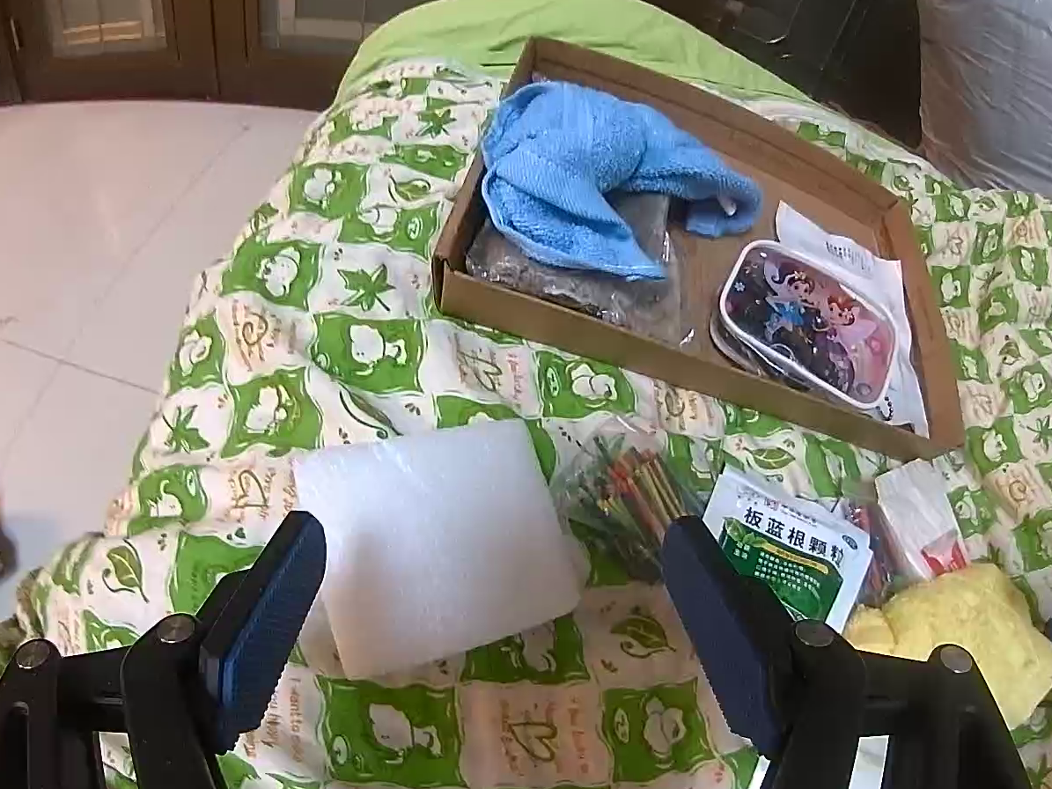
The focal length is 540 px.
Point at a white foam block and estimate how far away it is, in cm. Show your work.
Position in the image: (447, 550)
Edge pixels: (411, 436), (468, 648)
Span in the image = √((468 − 411)² + (648 − 436)²) = 220 px
Actual span ≈ 6.6 cm
Depth = focal length × actual span ÷ span in the image = 540 × 6.6 ÷ 220 = 16.2 cm
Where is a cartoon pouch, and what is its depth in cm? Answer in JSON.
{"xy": [780, 304], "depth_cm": 23.4}
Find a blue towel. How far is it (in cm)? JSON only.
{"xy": [560, 144], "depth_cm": 20.5}
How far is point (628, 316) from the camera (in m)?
0.211
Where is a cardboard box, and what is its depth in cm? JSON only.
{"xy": [795, 173], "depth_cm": 32.3}
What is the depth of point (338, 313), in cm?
21.8
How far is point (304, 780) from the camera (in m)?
0.117
